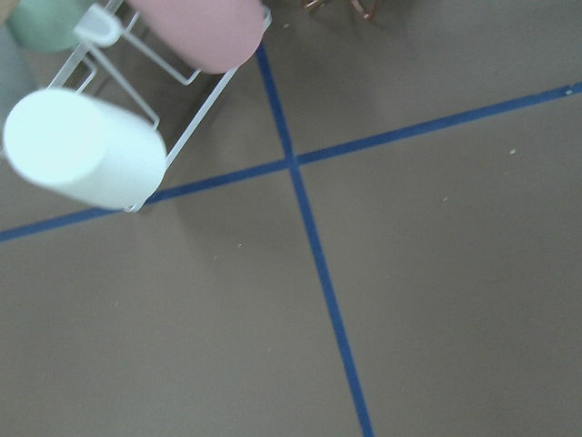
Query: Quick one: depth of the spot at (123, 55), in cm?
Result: 40 cm
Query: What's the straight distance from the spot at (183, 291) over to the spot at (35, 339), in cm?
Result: 15 cm
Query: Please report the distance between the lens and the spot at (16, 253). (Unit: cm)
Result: 40 cm
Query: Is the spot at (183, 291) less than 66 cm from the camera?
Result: yes
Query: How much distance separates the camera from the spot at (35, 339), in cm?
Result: 39 cm
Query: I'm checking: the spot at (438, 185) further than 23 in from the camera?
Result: no
